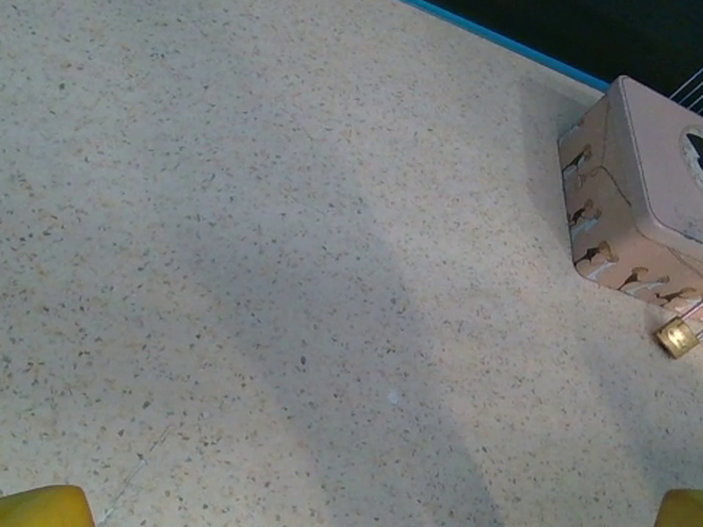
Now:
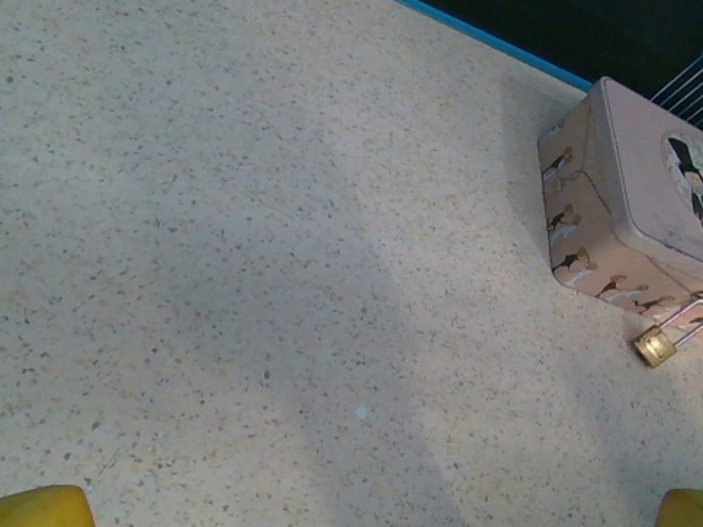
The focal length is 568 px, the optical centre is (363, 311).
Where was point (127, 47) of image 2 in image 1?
[166, 55]
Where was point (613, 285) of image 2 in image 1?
[635, 277]
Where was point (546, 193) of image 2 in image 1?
[567, 190]
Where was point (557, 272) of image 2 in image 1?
[579, 265]
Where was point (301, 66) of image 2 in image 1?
[328, 70]
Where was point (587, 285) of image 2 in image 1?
[609, 278]
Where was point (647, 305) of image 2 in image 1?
[668, 297]
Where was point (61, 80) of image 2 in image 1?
[108, 86]
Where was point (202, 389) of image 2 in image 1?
[243, 373]
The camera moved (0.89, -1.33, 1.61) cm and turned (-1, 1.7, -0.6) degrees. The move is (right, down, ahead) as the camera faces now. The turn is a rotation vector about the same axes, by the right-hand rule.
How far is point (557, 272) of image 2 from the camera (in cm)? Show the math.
Match in image 1: (579, 265)
Lens distortion: small
Corrected for the turn = (579, 265) rotated by (1, -1.7, 0.6) degrees = (561, 258)
Shift in y = 258 - 272 = -14 px
Pixels from centre = 258 - 311 = -53 px
Depth = (focal length · move down - pixels from centre · move ahead) / shift = (568 · (-1.33) - (-53) · 1.61) / (-14) = (-755.44 - (-85.33)) / (-14) = -670.11 / (-14) = 47.9 cm
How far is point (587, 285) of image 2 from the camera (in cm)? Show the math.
Match in image 1: (609, 278)
Lens distortion: small
Corrected for the turn = (609, 278) rotated by (1, -1.7, 0.6) degrees = (590, 271)
Shift in y = 271 - 285 = -14 px
Pixels from centre = 271 - 311 = -40 px
Depth = (focal length · move down - pixels from centre · move ahead) / shift = (568 · (-1.33) - (-40) · 1.61) / (-14) = (-755.44 - (-64.4)) / (-14) = -691.04 / (-14) = 49.4 cm
